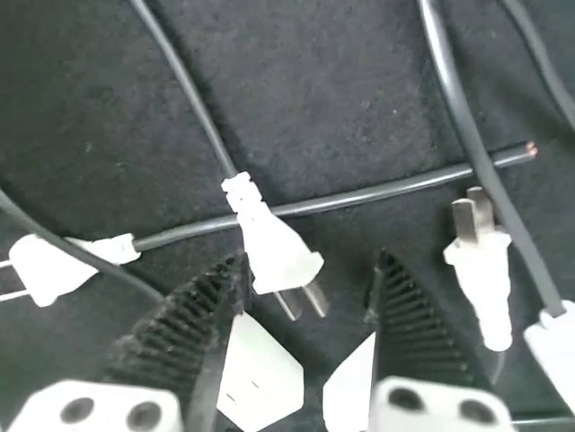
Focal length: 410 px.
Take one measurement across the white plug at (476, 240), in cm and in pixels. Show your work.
Real size ≈ 4.4 cm
Edge pixels: (476, 187), (478, 320)
Size in pixels = √((478 − 476)² + (320 − 187)²) = 133 px
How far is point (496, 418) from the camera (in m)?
0.07
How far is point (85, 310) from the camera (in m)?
0.16
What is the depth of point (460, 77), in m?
0.12
